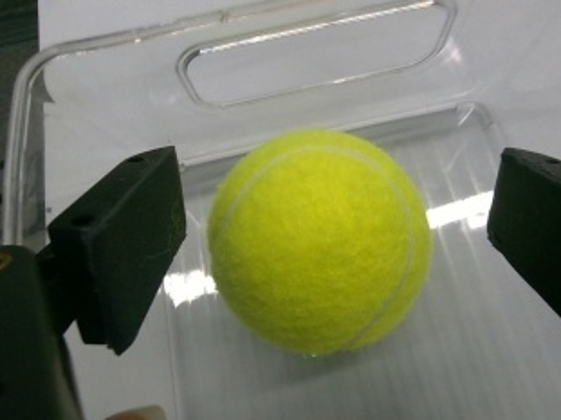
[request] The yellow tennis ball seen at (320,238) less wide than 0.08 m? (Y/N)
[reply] Y
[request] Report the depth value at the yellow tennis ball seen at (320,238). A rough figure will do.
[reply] The depth of the yellow tennis ball seen at (320,238) is 0.09 m.
